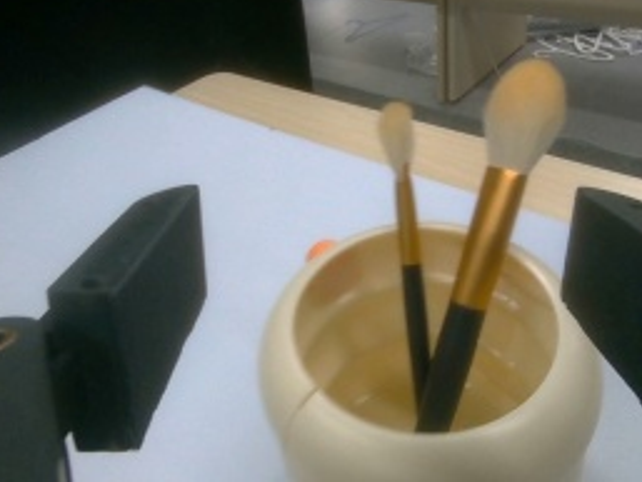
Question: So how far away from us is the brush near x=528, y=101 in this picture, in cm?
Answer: It's about 16.4 centimetres away.

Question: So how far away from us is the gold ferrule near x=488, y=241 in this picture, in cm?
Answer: It's about 16.9 centimetres away.

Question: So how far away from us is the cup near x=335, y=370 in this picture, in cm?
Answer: It's about 20.5 centimetres away.

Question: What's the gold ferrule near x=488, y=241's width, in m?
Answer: roughly 0.013 metres

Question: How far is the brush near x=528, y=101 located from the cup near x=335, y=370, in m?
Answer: Roughly 0.119 metres.

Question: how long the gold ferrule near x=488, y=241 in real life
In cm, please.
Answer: Somewhere around 4.4 centimetres.

